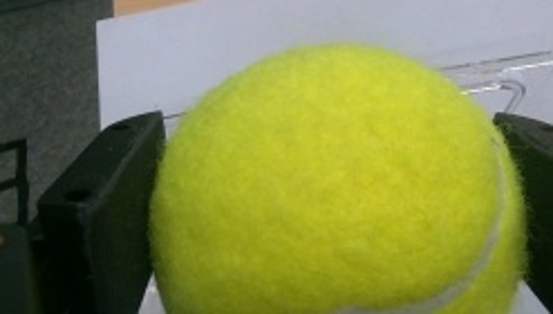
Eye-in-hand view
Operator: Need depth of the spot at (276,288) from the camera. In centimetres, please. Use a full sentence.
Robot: The image puts the spot at (276,288) at a depth of 7.3 cm.
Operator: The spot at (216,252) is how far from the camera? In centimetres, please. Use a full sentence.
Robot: The estimated depth of the spot at (216,252) from the camera is 7.9 cm.
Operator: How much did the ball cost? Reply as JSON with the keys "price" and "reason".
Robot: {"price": null, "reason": "The price can't be told from the photo."}
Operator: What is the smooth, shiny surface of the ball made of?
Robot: It isn't smooth or shiny; it's fuzzy.
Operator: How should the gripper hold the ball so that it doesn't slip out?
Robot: Close the jaws evenly on opposite sides of the ball with a gentle, steady squeeze.
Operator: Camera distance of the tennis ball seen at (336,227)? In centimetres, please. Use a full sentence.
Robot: The camera is separated from the tennis ball seen at (336,227) by 7.2 cm.
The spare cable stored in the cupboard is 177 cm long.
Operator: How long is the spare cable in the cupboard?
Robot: The spare cable in the cupboard is 177 cm long.
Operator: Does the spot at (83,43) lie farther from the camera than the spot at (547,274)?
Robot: yes
